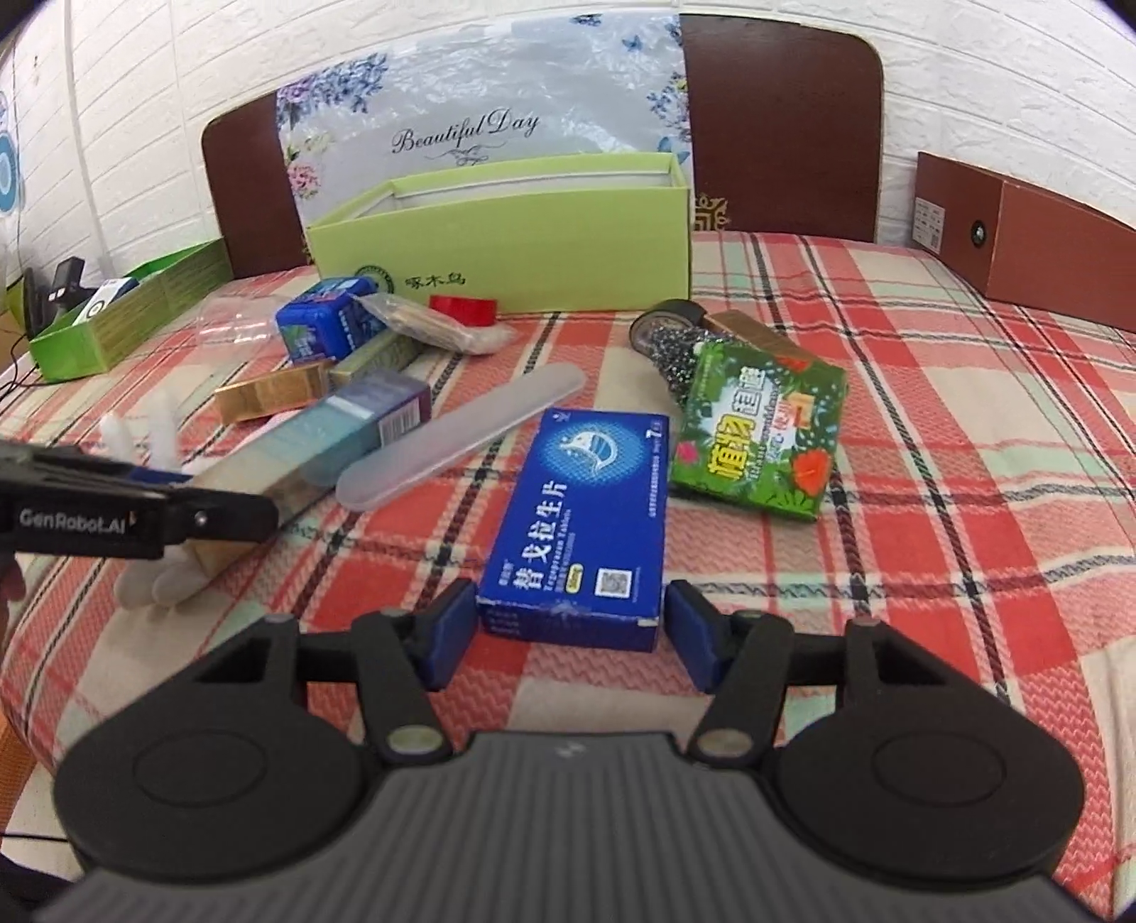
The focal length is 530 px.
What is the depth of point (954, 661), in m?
0.131
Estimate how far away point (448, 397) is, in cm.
28.3
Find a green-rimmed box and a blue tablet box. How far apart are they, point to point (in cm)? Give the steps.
Green-rimmed box: pixel (574, 232), depth: about 31.7 cm
Blue tablet box: pixel (574, 571), depth: about 15.1 cm
Gap across the image: about 17.8 cm
Depth gap = 31.7 - 15.1 = 16.6 cm
Distance = sqrt(gap across the image^2 + depth gap^2) = sqrt(17.8^2 + 16.6^2) = 24.3 cm
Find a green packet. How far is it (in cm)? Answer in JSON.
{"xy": [759, 418], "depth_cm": 19.2}
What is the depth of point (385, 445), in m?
0.242
